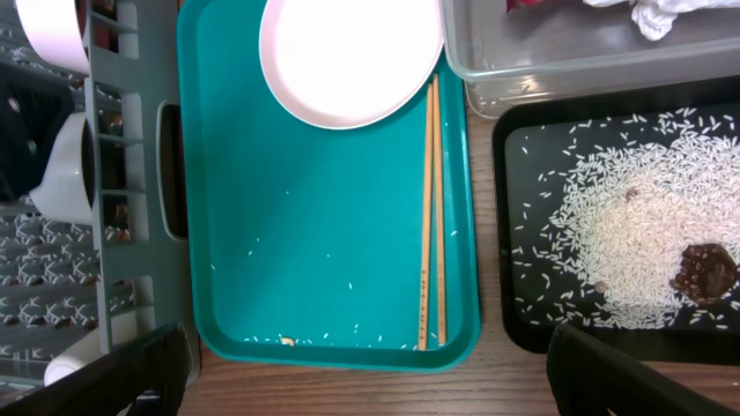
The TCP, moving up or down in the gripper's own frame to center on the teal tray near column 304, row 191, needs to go 7.2 cm down.
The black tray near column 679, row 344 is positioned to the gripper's right.
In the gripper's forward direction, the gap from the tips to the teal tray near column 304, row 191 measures 27.9 cm.
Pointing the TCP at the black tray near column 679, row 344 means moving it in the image down.
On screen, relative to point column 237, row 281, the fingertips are lower.
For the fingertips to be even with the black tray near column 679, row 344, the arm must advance 13.5 cm.
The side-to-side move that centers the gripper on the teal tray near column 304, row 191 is 6.5 cm to the left.
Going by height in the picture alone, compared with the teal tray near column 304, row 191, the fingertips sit lower.
